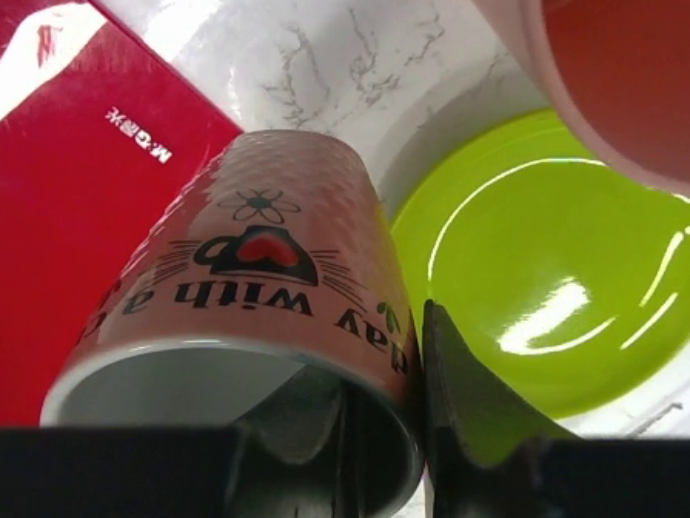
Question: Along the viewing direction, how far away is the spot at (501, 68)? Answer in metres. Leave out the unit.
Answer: 0.216

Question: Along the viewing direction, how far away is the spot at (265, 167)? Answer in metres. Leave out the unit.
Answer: 0.138

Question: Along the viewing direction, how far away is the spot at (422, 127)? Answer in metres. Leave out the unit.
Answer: 0.226

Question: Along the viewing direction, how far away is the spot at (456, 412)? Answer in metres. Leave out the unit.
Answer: 0.082

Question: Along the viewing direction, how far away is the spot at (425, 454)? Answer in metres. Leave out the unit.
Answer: 0.109

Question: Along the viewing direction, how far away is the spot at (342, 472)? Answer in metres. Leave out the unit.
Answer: 0.077

